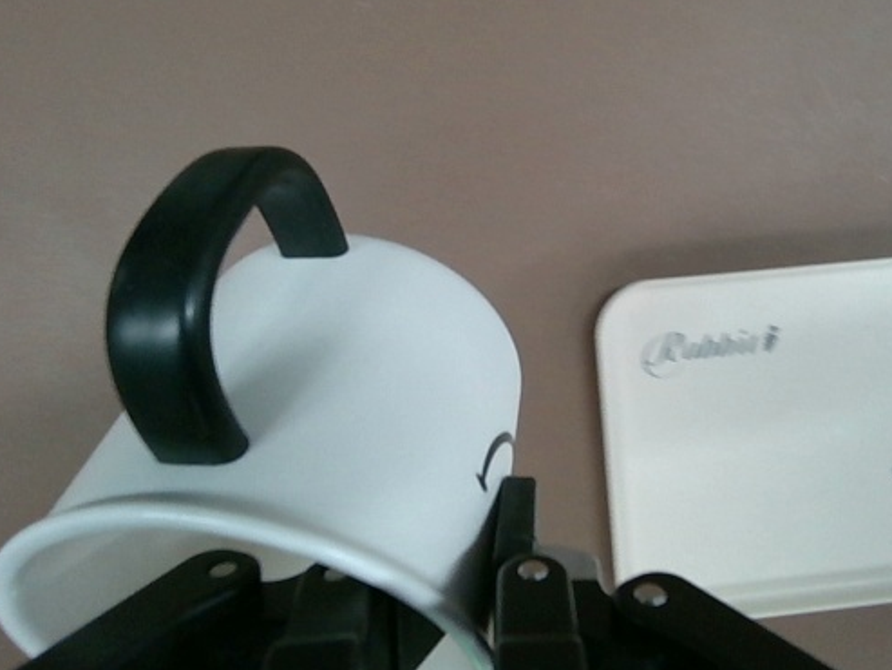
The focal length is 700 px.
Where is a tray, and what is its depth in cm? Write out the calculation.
Pixel: (836, 433)
Edges: (828, 265), (860, 604)
Size in the image = √((860 - 828)² + (604 - 265)²) = 341 px
Real size ≈ 22.0 cm
Distance = focal length · real size / size in the image = 700 · 22.0 / 341 = 45.2 cm
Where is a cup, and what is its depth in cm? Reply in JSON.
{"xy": [321, 397], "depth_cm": 13.0}
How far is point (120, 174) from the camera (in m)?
0.419
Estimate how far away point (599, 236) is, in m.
0.434
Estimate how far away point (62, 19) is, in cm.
41.3
